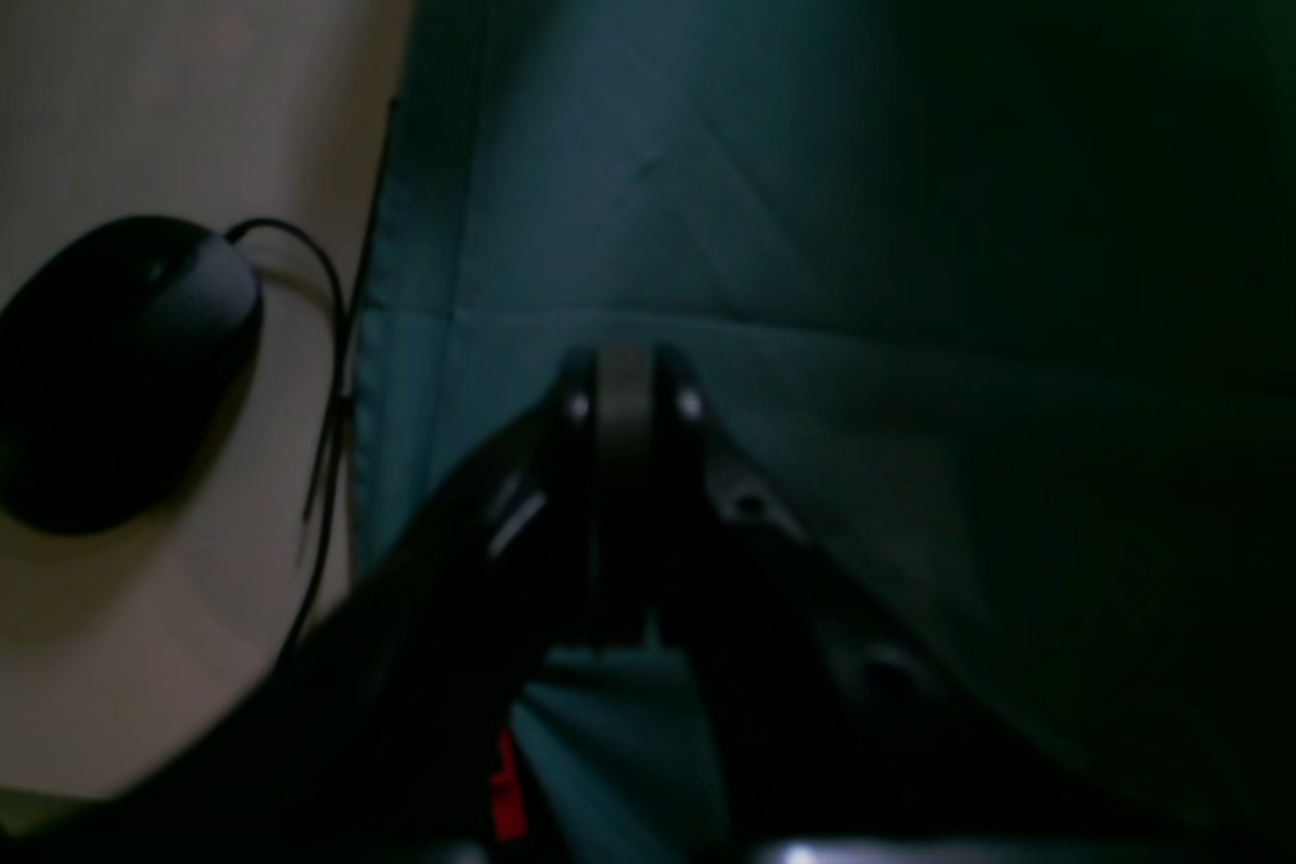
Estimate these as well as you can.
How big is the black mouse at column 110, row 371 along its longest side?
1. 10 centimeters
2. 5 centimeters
1.
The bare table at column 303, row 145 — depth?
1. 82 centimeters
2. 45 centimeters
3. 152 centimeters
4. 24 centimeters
4.
